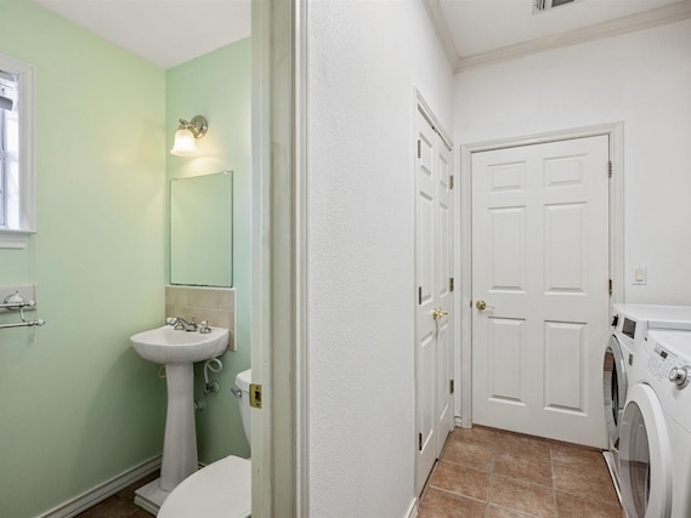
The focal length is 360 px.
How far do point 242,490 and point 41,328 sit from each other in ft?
4.22

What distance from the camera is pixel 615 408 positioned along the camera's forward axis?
1948mm

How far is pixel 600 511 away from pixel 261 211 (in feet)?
7.19

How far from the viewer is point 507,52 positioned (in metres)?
2.53

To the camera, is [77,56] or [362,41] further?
[77,56]

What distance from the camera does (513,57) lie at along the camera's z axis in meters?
2.55

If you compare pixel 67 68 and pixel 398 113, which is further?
pixel 67 68

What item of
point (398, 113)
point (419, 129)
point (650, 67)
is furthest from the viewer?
point (650, 67)

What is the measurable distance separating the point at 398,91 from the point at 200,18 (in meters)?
1.23

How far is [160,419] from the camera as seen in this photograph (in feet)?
7.59

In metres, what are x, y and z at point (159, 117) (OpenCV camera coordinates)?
(-1.25, -0.95, 2.35)

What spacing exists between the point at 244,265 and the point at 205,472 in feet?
3.53

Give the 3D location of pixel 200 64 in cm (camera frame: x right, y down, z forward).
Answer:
(-93, -125, 226)

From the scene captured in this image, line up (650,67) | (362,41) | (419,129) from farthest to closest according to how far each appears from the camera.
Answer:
(650,67)
(419,129)
(362,41)

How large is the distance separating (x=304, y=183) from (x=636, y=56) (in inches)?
101

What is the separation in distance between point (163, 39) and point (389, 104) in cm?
155

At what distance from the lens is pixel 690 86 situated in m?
2.17

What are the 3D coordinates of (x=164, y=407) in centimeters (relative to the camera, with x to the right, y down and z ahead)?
(-121, 98, 232)

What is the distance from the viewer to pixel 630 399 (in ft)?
4.98

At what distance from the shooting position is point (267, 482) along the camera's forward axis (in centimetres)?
84

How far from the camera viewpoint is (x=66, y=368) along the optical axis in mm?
1826

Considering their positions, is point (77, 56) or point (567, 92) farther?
point (567, 92)

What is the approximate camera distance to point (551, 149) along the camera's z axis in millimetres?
2469
